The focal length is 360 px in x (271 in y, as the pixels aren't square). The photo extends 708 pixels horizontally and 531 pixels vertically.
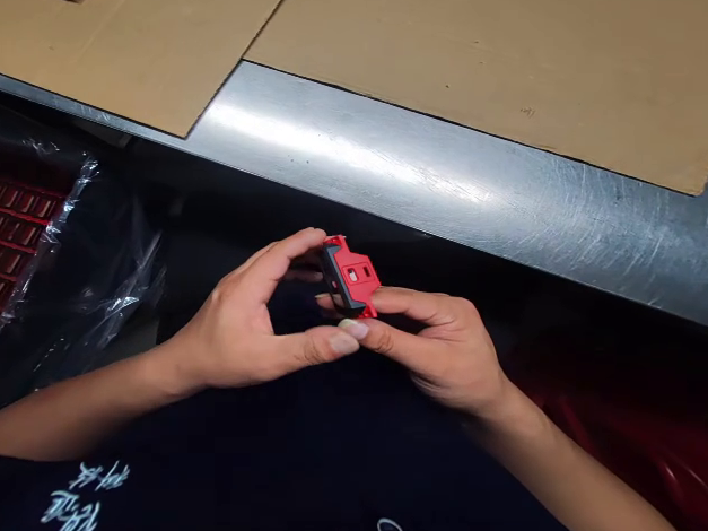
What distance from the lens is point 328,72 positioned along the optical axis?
275mm

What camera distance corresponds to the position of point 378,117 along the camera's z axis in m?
0.291

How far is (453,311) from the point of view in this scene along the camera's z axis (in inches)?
9.93

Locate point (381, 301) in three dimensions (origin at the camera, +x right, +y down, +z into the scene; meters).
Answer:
(0.014, 0.027, 0.237)

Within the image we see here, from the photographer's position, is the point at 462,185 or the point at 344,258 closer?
the point at 344,258

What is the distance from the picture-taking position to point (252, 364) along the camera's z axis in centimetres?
20.7

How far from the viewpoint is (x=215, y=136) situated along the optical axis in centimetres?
27.0

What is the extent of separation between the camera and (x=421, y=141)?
0.301 m

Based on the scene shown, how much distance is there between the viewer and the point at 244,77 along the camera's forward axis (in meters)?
0.263

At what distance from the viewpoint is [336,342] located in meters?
0.204

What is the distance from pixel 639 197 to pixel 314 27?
13.38 inches

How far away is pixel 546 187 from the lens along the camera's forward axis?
12.90 inches

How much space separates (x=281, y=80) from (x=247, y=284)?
0.233 metres

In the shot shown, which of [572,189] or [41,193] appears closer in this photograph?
[572,189]

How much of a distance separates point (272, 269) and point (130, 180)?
14.46 inches

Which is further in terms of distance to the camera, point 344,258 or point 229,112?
point 229,112

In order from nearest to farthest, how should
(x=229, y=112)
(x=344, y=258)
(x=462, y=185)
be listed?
1. (x=344, y=258)
2. (x=229, y=112)
3. (x=462, y=185)

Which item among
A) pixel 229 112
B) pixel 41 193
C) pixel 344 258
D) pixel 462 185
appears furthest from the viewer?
pixel 41 193

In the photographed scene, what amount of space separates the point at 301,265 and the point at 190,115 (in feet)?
0.644

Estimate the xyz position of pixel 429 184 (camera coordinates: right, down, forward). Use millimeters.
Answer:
(63, -90, 308)

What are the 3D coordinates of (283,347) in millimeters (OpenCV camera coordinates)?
(-39, 57, 206)

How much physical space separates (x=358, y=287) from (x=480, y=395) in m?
0.110

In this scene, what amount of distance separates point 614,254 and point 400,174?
194 millimetres
